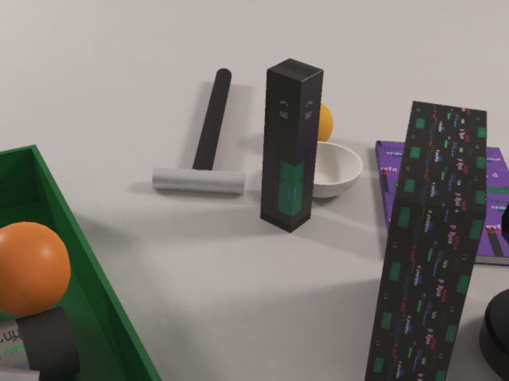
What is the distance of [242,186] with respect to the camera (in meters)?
0.892

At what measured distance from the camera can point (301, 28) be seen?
1368mm

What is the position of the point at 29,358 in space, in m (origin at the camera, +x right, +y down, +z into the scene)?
(-0.183, 0.137, 0.609)

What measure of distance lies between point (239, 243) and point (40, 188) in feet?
0.772

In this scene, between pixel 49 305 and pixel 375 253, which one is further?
pixel 375 253

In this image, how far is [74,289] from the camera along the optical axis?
0.751 m

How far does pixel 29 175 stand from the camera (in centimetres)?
85.5

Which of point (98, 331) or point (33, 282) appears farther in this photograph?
point (98, 331)

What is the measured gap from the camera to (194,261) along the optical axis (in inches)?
31.44

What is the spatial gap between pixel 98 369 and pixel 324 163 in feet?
1.356

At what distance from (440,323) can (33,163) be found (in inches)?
19.39

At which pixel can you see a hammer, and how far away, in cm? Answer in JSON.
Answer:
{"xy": [205, 152], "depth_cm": 93.9}

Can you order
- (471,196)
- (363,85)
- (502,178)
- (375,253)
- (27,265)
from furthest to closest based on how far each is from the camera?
(363,85) → (502,178) → (375,253) → (27,265) → (471,196)

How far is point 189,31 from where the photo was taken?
1342mm

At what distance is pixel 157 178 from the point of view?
895 mm

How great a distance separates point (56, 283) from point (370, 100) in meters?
0.651

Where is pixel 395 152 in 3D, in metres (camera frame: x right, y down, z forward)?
(0.184, -0.049, 0.980)

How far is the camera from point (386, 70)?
4.028ft
